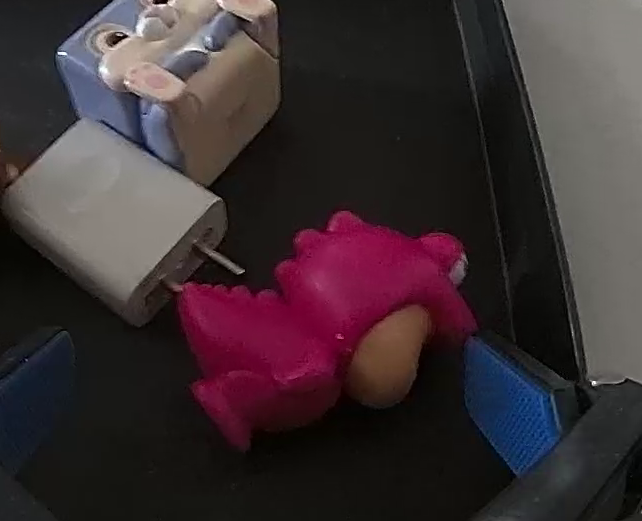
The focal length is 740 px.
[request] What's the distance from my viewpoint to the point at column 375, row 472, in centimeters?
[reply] 15.4
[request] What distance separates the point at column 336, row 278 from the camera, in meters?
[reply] 0.146
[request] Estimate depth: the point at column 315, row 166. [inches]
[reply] 7.7
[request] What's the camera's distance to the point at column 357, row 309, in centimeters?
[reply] 14.3
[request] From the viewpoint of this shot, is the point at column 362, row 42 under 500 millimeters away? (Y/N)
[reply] Y
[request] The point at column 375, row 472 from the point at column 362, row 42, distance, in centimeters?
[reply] 12.9
